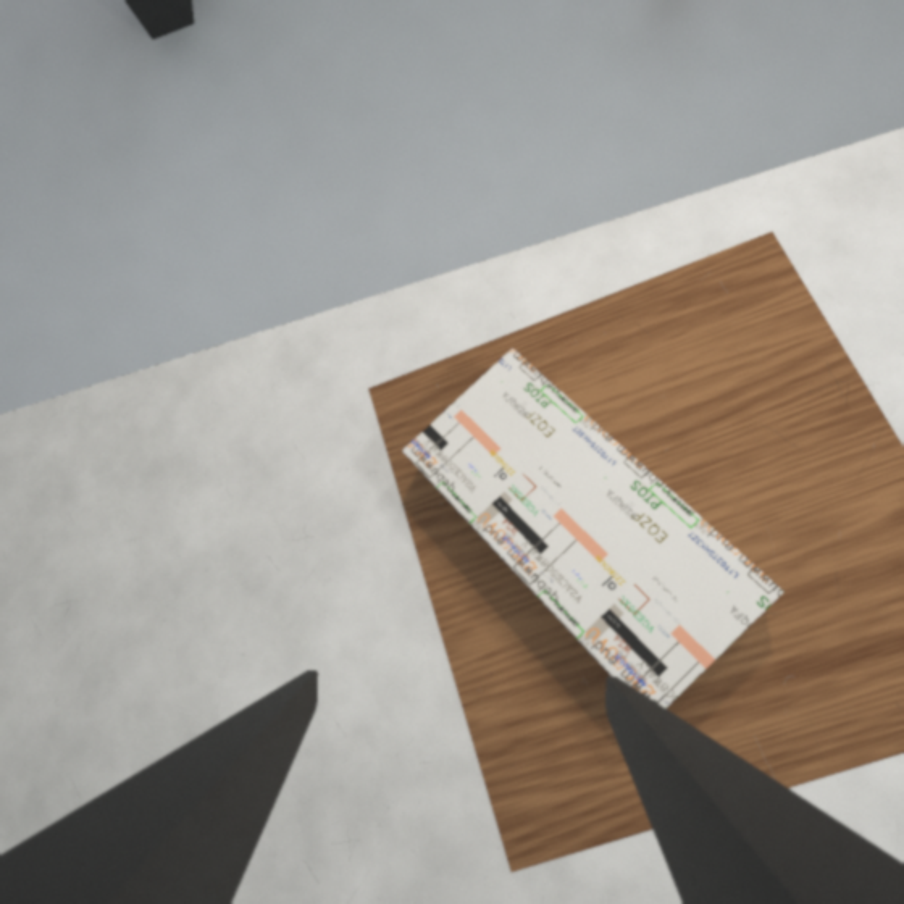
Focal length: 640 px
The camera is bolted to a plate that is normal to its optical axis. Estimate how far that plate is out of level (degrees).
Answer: 21
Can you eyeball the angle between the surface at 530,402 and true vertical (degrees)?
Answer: 90
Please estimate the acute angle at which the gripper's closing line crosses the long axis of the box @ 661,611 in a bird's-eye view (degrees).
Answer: 47
